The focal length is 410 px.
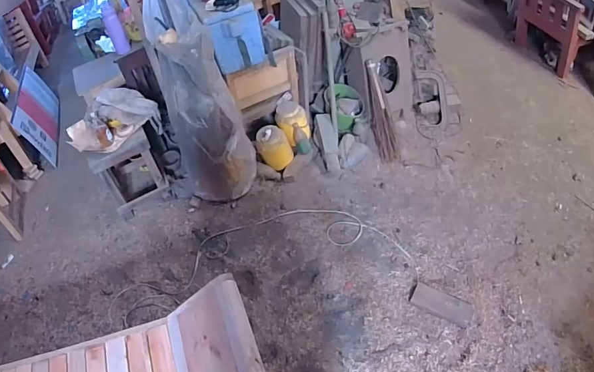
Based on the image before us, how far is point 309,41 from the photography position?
207.7cm

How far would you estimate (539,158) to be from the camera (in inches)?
82.17

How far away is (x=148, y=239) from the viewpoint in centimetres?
199.3

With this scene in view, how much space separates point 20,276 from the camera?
1875 mm

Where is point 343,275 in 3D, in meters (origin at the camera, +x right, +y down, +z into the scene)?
(0.205, 0.377, 1.716)

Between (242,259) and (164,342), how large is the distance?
0.715 metres

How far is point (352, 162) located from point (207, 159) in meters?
0.732

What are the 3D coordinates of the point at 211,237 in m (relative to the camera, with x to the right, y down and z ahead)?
(-0.407, 0.244, 1.927)

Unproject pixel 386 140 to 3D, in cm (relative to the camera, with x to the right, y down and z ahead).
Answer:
(48.0, -24.3, 214.1)

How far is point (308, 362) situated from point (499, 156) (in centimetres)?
156.7

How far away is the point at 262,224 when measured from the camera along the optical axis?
1.913m

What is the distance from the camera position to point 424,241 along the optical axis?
6.026 feet

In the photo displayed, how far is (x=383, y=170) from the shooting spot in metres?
2.104

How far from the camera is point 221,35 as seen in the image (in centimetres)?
168.0

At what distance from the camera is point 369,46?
197.1 cm

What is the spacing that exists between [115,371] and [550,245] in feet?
6.455
